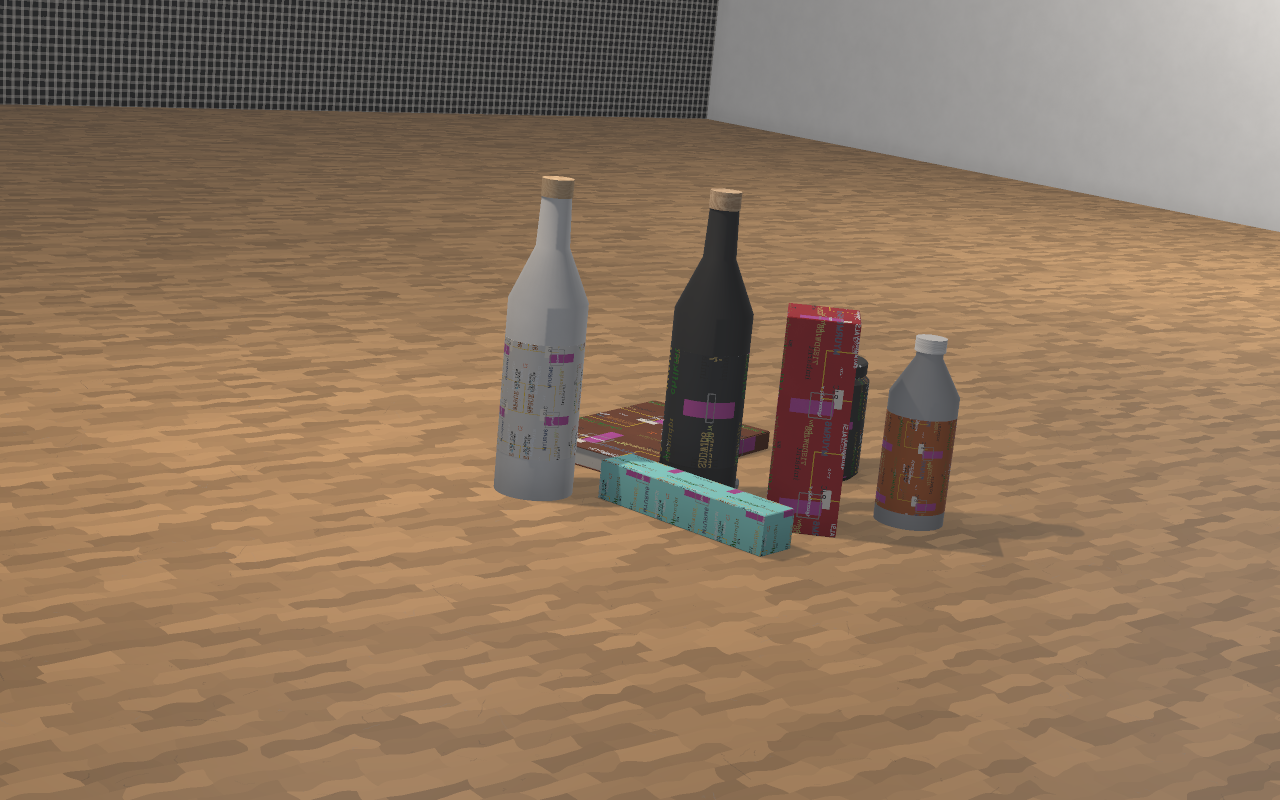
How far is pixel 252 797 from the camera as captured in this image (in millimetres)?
1110

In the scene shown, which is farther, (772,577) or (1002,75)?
(1002,75)

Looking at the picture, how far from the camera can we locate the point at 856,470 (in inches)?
75.52

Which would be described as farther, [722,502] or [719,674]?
[722,502]

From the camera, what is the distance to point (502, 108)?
5.437 metres

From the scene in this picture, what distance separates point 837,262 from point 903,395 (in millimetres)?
1594

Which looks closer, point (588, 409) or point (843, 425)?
point (843, 425)

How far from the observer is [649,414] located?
2.030 meters

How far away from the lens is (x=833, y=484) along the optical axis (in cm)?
170.8

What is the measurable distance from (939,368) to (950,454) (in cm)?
8.5

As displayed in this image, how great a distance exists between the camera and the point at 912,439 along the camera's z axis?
1.746 metres

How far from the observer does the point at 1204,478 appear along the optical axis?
6.761 feet

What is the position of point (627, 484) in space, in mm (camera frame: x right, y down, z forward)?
(-12, 80, 1745)

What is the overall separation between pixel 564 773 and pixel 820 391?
60.3 cm

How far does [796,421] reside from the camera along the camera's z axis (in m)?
1.698

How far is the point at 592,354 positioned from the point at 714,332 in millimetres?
673

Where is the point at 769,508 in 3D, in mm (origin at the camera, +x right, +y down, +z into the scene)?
(116, 97, 1659)

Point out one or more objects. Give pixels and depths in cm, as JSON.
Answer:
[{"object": "box", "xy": [697, 504], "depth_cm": 168.8}]
